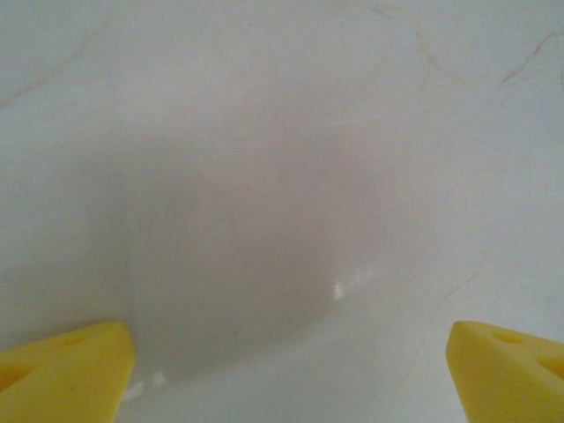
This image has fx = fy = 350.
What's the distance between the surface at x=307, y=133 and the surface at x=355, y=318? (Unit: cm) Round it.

It comes to 6cm.

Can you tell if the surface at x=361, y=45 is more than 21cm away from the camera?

nope

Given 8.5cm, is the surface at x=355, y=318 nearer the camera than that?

nope

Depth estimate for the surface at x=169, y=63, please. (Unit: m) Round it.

Roughly 0.09m.

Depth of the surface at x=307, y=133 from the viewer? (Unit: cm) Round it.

11cm from the camera.

